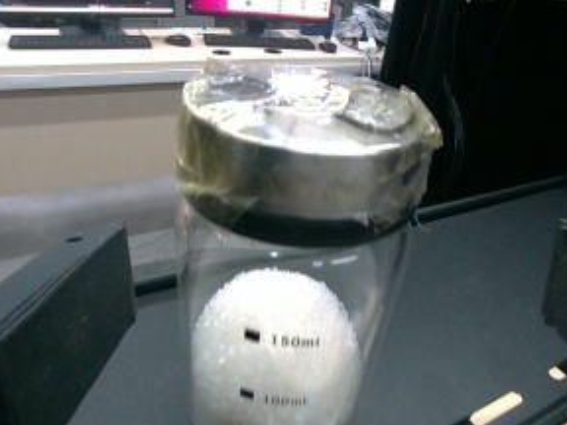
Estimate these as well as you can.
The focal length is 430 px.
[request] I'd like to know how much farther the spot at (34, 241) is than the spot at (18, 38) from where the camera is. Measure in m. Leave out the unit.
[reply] 0.23
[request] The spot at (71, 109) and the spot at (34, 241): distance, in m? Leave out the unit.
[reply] 0.63
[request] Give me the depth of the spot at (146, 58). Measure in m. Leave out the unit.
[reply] 1.44
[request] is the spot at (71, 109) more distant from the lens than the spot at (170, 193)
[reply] no
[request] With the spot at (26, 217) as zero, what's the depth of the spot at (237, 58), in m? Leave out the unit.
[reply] -0.29
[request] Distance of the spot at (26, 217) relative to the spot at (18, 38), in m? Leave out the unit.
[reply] 0.73
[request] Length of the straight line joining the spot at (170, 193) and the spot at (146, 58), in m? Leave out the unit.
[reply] 0.78
